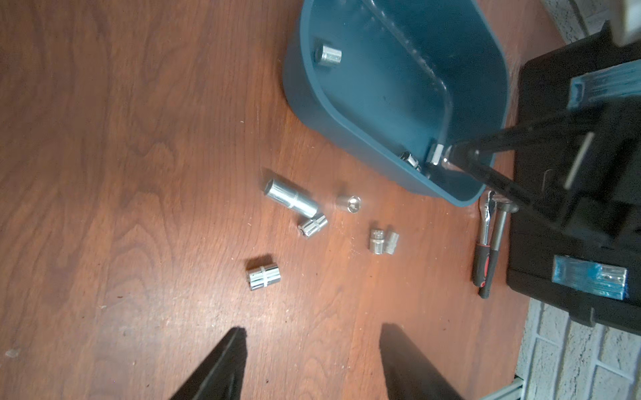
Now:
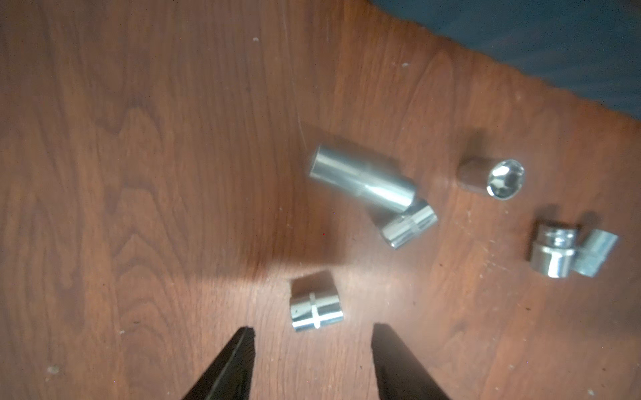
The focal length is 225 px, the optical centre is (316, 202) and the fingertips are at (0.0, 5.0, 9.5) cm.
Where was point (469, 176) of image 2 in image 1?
[341, 203]
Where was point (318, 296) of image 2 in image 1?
[266, 267]
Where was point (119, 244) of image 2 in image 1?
[123, 231]
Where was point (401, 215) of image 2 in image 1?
[310, 219]
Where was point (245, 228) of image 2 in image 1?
[221, 224]
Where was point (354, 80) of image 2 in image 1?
[289, 150]
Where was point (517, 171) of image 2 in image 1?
[358, 200]
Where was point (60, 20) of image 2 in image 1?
[121, 86]
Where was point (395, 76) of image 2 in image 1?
[308, 151]
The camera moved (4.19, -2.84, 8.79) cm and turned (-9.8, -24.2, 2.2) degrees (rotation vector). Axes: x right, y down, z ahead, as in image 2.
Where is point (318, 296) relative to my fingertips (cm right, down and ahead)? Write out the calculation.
Same point in image 1: (266, 267)
Lens distortion: small
With the camera's turn undone = (266, 267) rotated by (9.8, 24.2, -2.2) degrees = (364, 226)
Shift in y = 226 − 296 = -70 px
Pixels from centre = 226 − 202 = 24 px
Depth = (focal length × move down − pixels from centre × move ahead) ÷ shift = (225 × (-2.84) − 24 × 8.79) ÷ (-70) = (-639 − 210.96) ÷ (-70) = -849.96 ÷ (-70) = 12.1 cm
Right of the camera ≈ 0.1 cm
Down from the camera ≈ 4.7 cm
From the fingertips = (right, down, depth) − fingertips = (0.1, 4.7, 12.1) − (0.0, 5.0, 9.5) = (0.1, -0.3, 2.6) cm
Is that point where the fingertips would close? no
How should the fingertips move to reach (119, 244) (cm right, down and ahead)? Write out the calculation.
Same point in image 1: (123, 231)
Lens distortion: small
With the camera's turn undone = (123, 231) rotated by (9.8, 24.2, -2.2) degrees = (251, 194)
Shift in x = 251 − 119 = 132 px
Pixels from centre = 251 − 316 = -65 px
Depth = (focal length × move right − pixels from centre × move ahead) ÷ shift = (225 × 4.19 − (-65) × 8.79) ÷ 132 = (942.75 − (-571.35)) ÷ 132 = 1514.1 ÷ 132 = 11.5 cm
Right of the camera = (x − centre x) × depth ÷ focal length = (119 − 316) × 11.5 ÷ 225 = -10.1 cm
Down from the camera = (y − centre y) × depth ÷ focal length = (244 − 202) × 11.5 ÷ 225 = 2.1 cm
From the fingertips = (right, down, depth) − fingertips = (-10.1, 2.1, 11.5) − (0.0, 5.0, 9.5) = (-10.1, -2.9, 2.0) cm
Is that point where the fingertips would close? no
